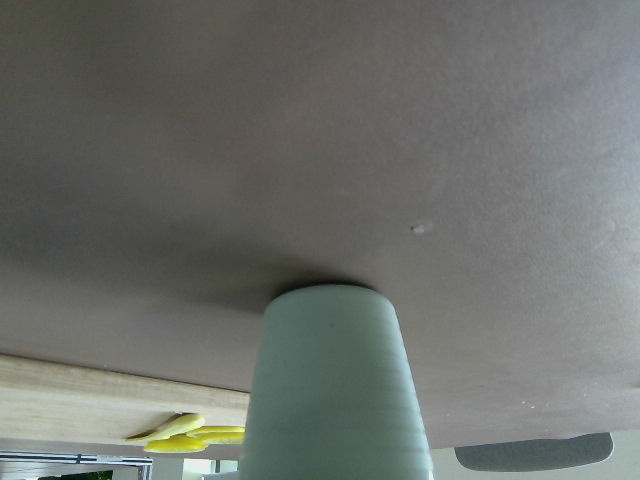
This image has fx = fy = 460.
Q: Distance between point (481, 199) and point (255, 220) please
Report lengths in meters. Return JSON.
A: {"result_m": 0.069}
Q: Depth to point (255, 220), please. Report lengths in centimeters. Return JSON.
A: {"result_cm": 14.4}
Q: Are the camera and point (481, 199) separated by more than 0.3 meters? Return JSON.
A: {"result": false}
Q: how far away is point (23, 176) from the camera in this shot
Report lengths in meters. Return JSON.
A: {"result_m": 0.121}
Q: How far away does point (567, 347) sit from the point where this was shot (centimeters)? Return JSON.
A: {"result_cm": 28.4}
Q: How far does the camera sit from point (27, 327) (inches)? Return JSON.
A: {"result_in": 8.7}
